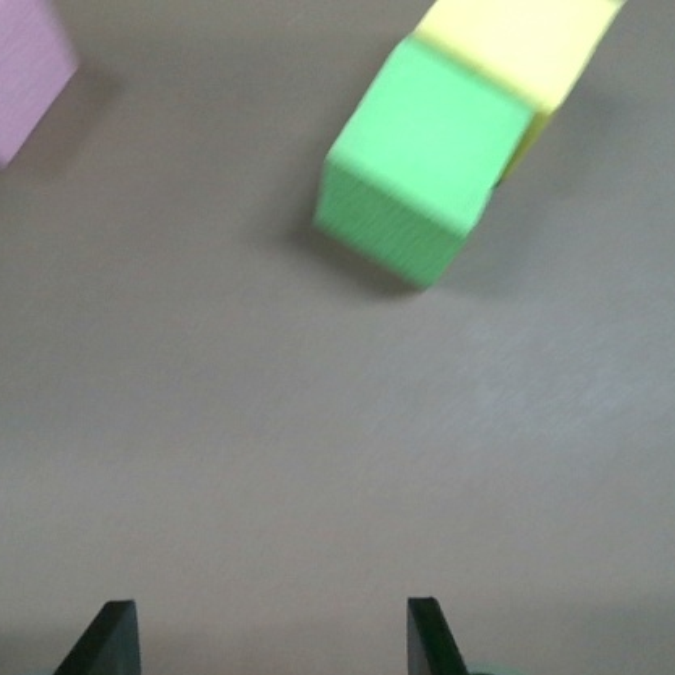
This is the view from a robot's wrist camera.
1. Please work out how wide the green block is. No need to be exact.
6 centimeters
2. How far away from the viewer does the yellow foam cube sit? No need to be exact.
24 centimeters
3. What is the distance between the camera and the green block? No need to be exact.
23 centimeters
